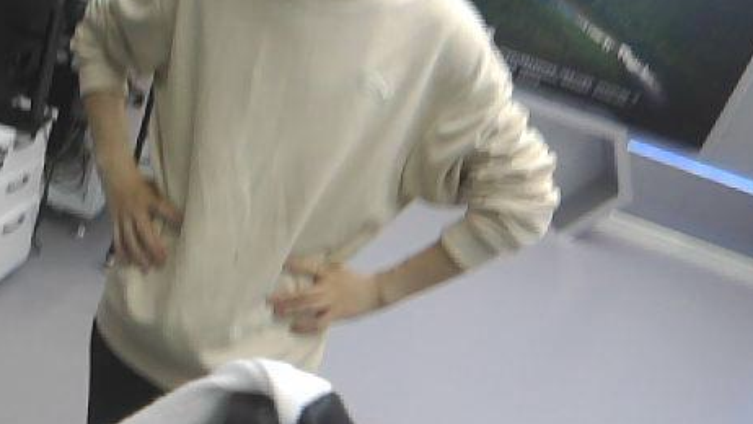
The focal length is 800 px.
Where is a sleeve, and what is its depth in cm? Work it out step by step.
Position in the image: (479, 159)
Edge pixels: (400, 190), (527, 123)
Apparent span = √((527 − 400)² + (190 − 123)²) = 144 px
Actual span ≈ 17.5 cm
Depth = focal length × actual span ÷ apparent span = 800 × 17.5 ÷ 144 = 97.2 cm
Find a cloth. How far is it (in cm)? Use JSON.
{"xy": [323, 103], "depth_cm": 96.1}
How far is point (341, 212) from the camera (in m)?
1.026
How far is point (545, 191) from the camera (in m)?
0.998
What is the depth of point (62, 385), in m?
2.314
